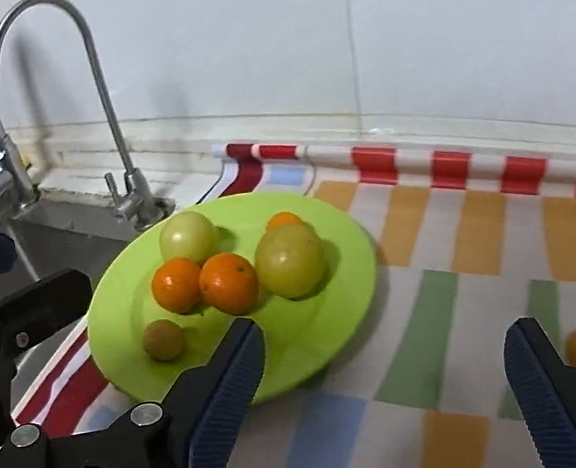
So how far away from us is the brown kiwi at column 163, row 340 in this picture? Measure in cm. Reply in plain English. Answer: Depth: 28.2 centimeters.
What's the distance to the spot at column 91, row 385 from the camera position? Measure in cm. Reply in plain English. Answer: Approximately 29.1 centimeters.
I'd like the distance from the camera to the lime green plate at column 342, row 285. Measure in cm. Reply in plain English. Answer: That's 30.5 centimeters.
